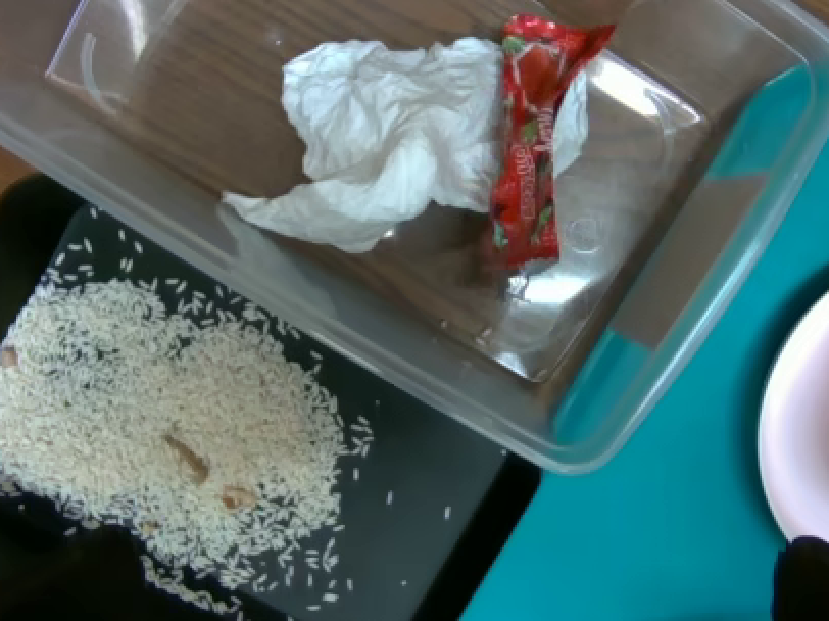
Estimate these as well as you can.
sideways offset of the black tray at pixel 433,462 from fingertips ... 0.6 inches to the left.
tool tip to the teal tray at pixel 625,595 ... 11.5 inches.
hand-frame displacement to the red wrapper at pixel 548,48 ... 1.5 inches to the right, 2.2 inches up and 10.0 inches forward.
the white napkin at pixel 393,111 horizontal side vs hand ... Left.
